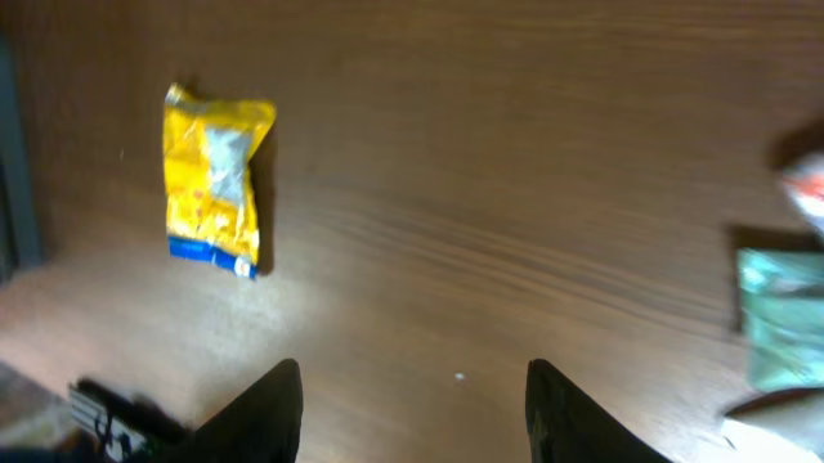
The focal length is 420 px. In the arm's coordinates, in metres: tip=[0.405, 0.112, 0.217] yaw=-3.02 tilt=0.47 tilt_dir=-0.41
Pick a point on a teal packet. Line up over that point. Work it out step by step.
Teal packet: at (779, 274)
Going straight down, the gripper lands at: (536, 222)
Offset right in the picture ≈ 0.132 m
Offset up in the picture ≈ -0.013 m
Picture right, in the arm's axes = (cos(yaw), sin(yaw)) = (cos(-3.02), sin(-3.02)) = (-0.993, -0.121)
Picture up, in the arm's axes = (-sin(yaw), cos(yaw)) = (0.121, -0.993)
Move = offset right × picture right + offset up × picture up = 0.132 × (-0.993, -0.121) + (-0.013) × (0.121, -0.993) = (-0.133, -0.003) m
Goal = tip + move = (0.405, 0.112) + (-0.133, -0.003) = (0.272, 0.109) m
Length of the move = √((-0.133)² + (-0.003)²) = 0.133 m
Lined up already (within 0.02 m)? 0.133 ≥ 0.02, so no
